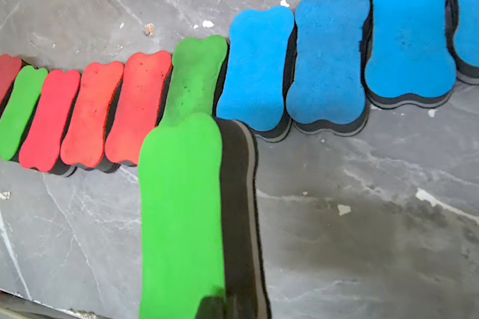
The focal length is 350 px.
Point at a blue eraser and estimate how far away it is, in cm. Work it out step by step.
Position in the image: (257, 75)
Opposite edges: (227, 71), (289, 74)
Apparent size = √((289 - 227)² + (74 - 71)²) = 62 px
True size ≈ 3.5 cm
Depth = focal length · true size / apparent size = 350 · 3.5 / 62 = 19.8 cm
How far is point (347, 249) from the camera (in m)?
0.169
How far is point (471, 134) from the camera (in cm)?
16.4
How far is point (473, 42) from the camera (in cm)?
16.0
